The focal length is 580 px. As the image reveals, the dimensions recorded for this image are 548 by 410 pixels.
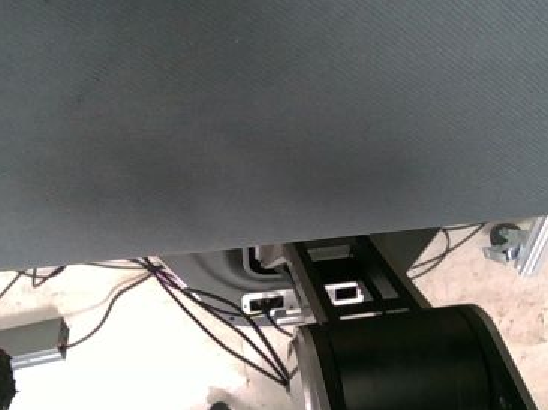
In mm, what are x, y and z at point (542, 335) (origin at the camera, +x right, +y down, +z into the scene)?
(728, 356, 1585)

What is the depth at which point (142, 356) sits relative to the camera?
4.717 feet

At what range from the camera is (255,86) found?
0.16 metres

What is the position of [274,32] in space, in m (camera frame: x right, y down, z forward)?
(0.000, -0.044, 0.150)

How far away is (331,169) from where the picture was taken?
177mm

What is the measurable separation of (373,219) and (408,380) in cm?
32.4

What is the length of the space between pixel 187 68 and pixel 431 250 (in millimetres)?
1268

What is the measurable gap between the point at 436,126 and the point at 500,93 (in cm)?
2.0

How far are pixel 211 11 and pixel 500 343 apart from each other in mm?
425

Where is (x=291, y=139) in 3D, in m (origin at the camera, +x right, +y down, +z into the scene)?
(0.005, -0.018, 0.169)

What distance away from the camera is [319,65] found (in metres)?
0.16

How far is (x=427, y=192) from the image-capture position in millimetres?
188

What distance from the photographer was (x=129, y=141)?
16.0 centimetres

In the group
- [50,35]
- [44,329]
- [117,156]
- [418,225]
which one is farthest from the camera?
[44,329]

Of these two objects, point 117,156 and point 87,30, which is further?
point 117,156

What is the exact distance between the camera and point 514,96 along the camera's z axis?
17.3cm

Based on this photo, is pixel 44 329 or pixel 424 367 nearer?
pixel 424 367

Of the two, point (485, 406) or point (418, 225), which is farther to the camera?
point (485, 406)

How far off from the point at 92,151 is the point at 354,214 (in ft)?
0.27

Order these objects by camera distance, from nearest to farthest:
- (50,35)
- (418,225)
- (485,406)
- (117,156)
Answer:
1. (50,35)
2. (117,156)
3. (418,225)
4. (485,406)

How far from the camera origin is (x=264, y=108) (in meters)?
0.16

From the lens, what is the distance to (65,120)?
154mm

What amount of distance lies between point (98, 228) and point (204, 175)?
0.120ft
